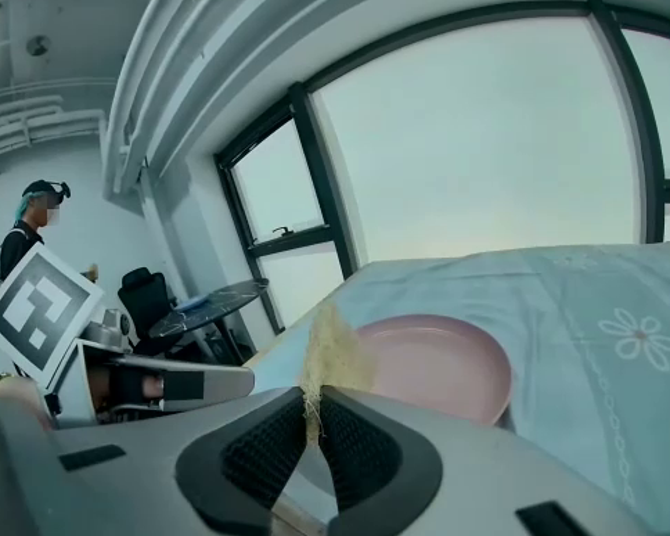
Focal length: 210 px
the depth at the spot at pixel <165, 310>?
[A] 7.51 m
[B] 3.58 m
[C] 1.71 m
C

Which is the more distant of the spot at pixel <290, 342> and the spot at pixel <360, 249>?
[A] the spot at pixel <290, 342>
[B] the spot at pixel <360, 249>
B

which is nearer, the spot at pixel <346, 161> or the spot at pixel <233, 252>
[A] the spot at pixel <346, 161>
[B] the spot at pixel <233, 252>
A

